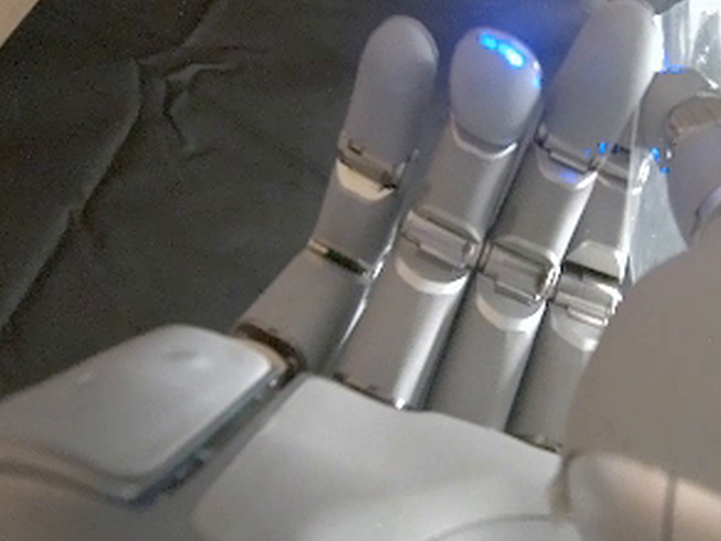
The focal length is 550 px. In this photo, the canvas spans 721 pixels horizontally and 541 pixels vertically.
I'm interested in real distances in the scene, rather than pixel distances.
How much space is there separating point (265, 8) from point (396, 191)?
479 mm

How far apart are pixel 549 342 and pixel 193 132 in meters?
0.438

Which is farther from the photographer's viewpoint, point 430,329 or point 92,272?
point 92,272

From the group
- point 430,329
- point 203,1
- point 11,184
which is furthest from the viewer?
point 203,1

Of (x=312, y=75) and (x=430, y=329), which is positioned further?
(x=312, y=75)

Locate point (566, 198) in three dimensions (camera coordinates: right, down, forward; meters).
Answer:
(0.040, -0.013, 0.101)

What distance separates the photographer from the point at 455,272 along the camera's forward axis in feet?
0.351

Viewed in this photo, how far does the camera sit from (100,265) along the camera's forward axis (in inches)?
18.36

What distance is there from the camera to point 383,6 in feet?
1.834

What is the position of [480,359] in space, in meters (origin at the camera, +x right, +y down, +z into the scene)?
(0.024, 0.016, 0.107)

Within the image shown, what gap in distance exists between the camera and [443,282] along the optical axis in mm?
106

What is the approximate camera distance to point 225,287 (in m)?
0.482

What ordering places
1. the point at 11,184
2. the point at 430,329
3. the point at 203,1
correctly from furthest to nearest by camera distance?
the point at 203,1 → the point at 11,184 → the point at 430,329

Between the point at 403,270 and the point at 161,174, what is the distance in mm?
415

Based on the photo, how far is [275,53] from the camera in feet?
1.731

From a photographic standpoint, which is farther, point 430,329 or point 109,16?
point 109,16

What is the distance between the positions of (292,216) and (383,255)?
0.398 metres

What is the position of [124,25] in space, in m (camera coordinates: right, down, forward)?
(-0.174, -0.176, 0.502)

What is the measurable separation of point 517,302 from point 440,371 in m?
0.020

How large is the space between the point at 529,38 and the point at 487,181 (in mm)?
553

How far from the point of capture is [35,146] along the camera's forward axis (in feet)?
1.549

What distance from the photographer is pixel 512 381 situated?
107mm

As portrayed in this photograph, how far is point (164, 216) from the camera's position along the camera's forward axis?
0.481 m
